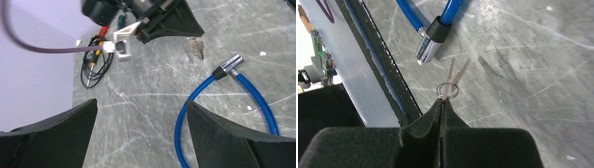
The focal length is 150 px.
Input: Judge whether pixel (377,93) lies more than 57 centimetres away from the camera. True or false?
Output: False.
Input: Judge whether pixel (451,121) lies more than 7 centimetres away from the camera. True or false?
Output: True.
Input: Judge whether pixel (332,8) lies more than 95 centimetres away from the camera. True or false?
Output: False.
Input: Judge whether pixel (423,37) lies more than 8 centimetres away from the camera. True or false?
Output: True.
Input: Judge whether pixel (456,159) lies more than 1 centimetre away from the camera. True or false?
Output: True.
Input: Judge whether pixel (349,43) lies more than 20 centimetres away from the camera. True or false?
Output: True.
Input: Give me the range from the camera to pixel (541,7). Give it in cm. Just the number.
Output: 11.6
